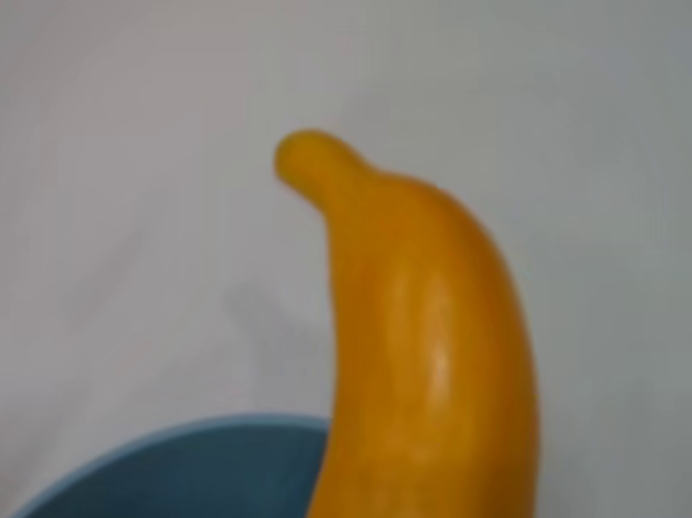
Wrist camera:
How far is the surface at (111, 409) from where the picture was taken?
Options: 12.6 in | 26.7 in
12.6 in
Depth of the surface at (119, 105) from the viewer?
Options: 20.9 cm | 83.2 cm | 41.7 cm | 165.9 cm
41.7 cm
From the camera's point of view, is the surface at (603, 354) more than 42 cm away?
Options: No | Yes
No
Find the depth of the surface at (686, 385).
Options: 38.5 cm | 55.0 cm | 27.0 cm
27.0 cm
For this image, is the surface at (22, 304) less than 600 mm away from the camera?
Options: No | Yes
Yes
